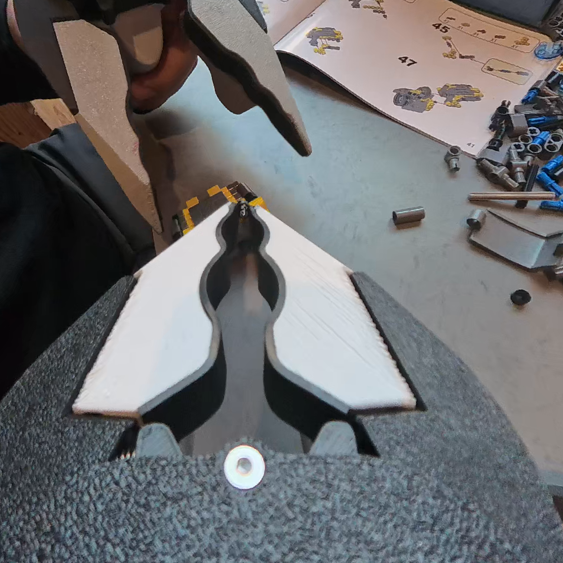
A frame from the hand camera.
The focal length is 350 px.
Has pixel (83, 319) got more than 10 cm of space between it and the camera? Nope
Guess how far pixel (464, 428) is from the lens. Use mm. 68 mm
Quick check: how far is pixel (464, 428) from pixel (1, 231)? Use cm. 25.5 cm
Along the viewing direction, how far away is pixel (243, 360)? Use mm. 190 mm
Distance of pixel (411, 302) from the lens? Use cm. 19.7 cm
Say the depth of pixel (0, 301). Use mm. 189 mm
